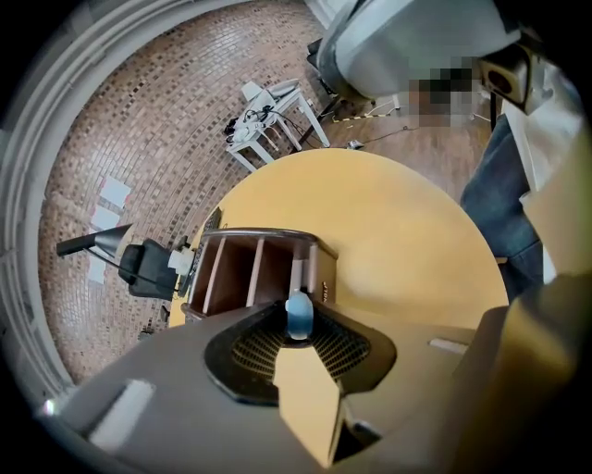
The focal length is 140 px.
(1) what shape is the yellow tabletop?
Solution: round
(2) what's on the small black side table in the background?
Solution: that side table is white; cables and some pale items
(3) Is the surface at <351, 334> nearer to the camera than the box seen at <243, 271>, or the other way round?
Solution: the surface at <351, 334>
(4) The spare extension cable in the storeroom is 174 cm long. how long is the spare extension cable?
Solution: 174 cm
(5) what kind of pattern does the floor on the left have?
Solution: small brick-like blocks in rows
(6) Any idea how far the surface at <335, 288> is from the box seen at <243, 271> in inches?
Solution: 4.7 in
